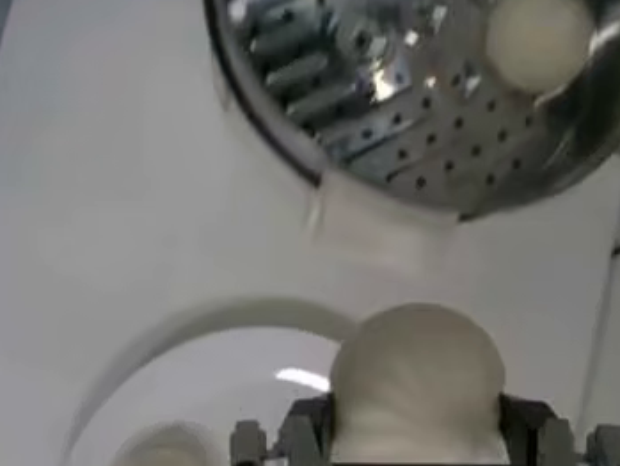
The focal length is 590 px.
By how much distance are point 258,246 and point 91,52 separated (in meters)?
0.209

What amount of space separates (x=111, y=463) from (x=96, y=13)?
1.209 ft

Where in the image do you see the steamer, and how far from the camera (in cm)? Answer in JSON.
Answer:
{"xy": [350, 86], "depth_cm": 40.0}

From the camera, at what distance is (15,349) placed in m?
0.495

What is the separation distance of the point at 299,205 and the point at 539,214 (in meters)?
0.245

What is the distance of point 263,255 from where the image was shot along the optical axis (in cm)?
53.2

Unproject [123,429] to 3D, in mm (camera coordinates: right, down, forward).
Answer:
(-149, 159, 488)

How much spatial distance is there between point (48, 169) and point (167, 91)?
0.115m

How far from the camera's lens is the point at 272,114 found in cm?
34.2

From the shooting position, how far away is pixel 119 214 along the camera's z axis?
0.517 meters

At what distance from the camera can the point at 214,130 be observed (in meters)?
0.535

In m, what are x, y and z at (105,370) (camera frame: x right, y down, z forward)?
(-0.166, 0.114, 0.504)

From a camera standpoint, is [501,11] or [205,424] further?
[205,424]

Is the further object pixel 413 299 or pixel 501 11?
pixel 413 299

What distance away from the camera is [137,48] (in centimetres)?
53.1

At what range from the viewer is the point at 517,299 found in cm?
56.8

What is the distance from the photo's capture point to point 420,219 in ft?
1.154

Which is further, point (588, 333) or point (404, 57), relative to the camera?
point (588, 333)
